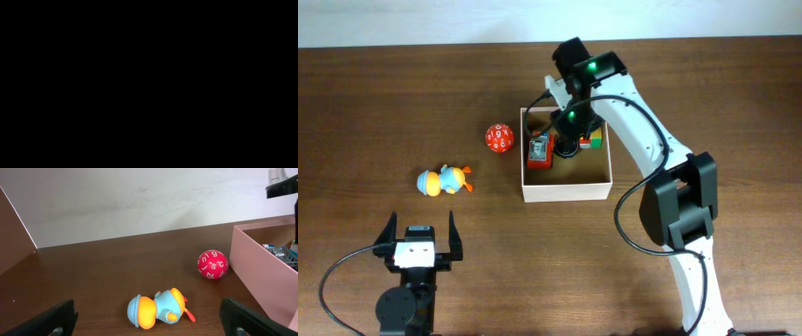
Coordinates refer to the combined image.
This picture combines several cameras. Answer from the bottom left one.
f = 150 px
Along the optical axis, what's the offset from the duck toy located at x=158, y=308 to the ball located at x=212, y=264 (millimeters)? Reply in plain English.
Around 65 mm deeper.
Distance of the spot at pixel x=282, y=298 from camera < 350 mm? Write 1 for yes and 0 for no.
1
I want the depth gap: how far behind the spot at pixel x=238, y=326 is the spot at pixel x=199, y=226 (millimeters)? Reply in plain English.
534 mm farther.
Work out how far the spot at pixel x=251, y=205 is from the camera's viewpoint. Use millimeters. Reply in plain English.
About 566 mm from the camera.
Nearer to camera: the spot at pixel x=149, y=308, or the spot at pixel x=198, y=230? Reply in plain English.
It's the spot at pixel x=149, y=308.
What's the camera depth reading for the spot at pixel x=65, y=231 (millimeters)? Reply in plain English.
Roughly 639 mm from the viewpoint.
